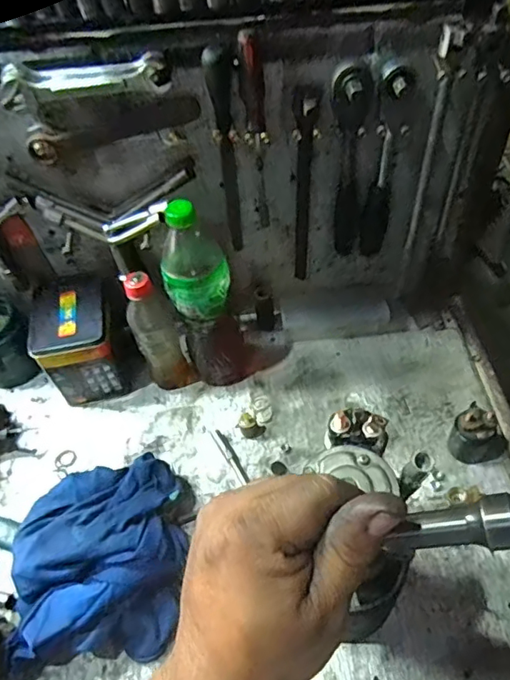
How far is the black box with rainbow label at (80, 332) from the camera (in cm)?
73.8
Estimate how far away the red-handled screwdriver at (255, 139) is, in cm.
59.4
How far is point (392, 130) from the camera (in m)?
0.619
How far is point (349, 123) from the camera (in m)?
0.612
